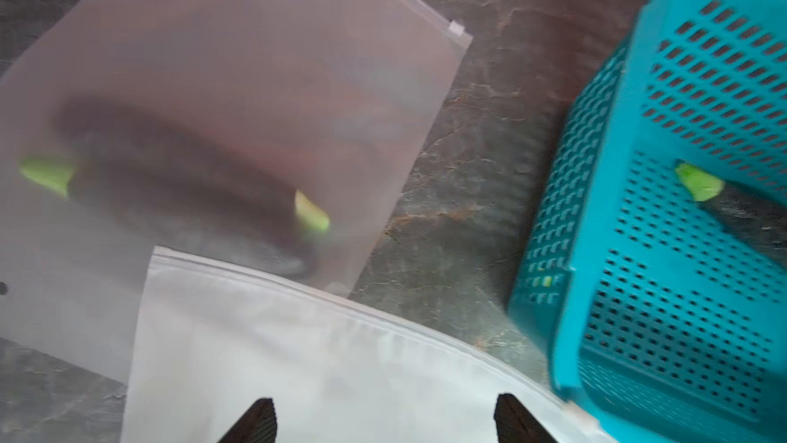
Measured sideways from the fingers, the position of the frosted bag @ column 215, row 115 is 12.0 cm to the left.
Compared with the fingertips, the teal perforated plastic basket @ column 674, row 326 sits off to the side by 25.8 cm to the right.
